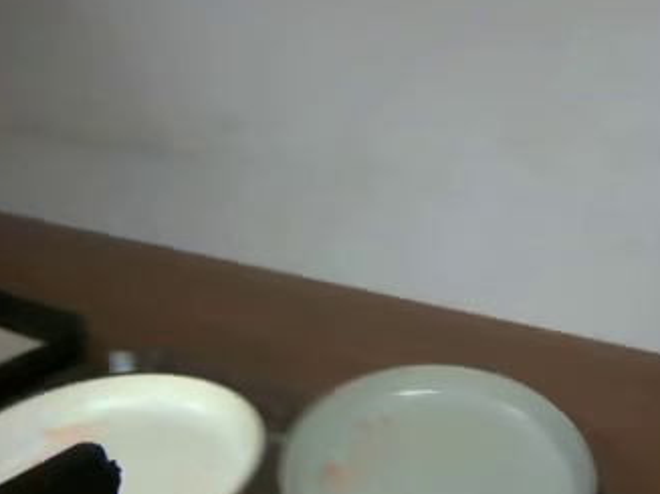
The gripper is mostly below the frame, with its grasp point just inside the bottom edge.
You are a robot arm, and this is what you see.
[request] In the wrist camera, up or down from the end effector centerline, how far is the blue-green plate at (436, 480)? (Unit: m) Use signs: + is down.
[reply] 0.245
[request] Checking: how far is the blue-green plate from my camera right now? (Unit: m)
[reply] 0.421
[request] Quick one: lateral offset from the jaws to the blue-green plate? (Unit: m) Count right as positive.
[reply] 0.005
